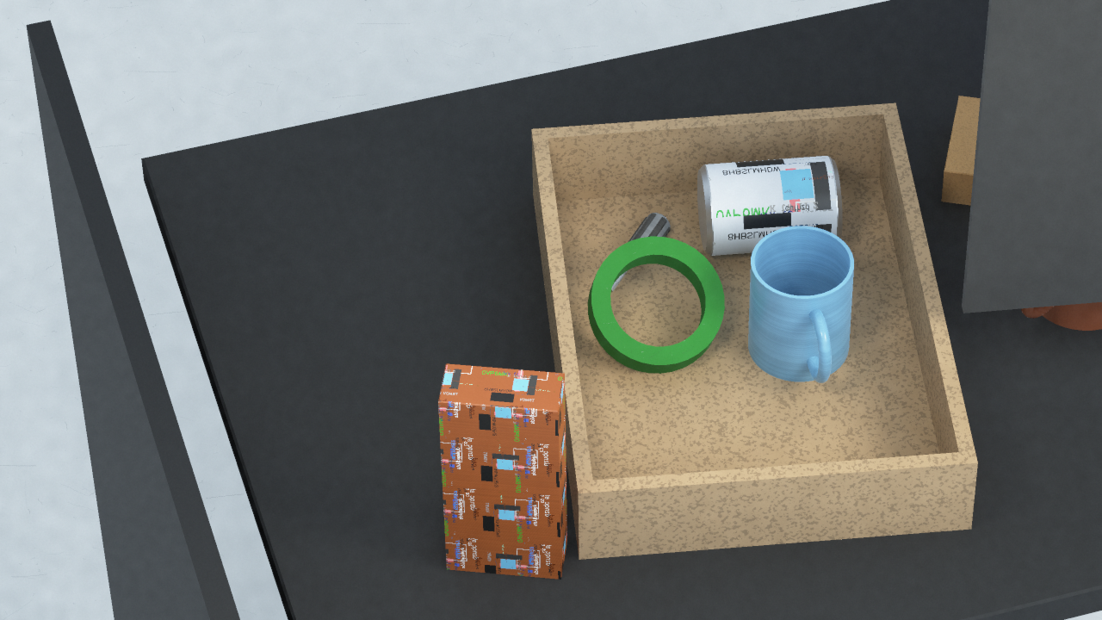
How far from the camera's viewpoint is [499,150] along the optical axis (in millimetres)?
3211

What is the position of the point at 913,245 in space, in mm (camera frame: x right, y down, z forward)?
(287, -51, 3017)

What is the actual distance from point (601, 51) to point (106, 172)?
623mm

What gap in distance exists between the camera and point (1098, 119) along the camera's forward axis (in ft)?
9.174

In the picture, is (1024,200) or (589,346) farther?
(589,346)

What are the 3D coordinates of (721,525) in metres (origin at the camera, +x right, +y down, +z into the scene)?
(0.129, 0.163, 2.879)

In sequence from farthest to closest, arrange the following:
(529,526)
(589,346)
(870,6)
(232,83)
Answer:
(232,83) → (870,6) → (589,346) → (529,526)

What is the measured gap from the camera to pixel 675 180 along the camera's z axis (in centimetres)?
315.7

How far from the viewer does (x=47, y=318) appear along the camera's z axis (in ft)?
14.289

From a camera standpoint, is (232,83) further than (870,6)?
Yes

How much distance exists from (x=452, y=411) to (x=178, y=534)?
0.707 ft

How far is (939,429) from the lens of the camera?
2.949 m

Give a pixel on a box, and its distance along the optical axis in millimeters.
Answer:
[504, 470], 2798 millimeters

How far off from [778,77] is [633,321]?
0.320 metres

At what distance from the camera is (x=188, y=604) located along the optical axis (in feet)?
9.171

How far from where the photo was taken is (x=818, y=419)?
298.6 cm

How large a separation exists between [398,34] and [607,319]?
173.3 cm

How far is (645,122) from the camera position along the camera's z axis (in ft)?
10.242

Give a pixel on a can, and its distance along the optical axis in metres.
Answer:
[765,201], 3.065 metres
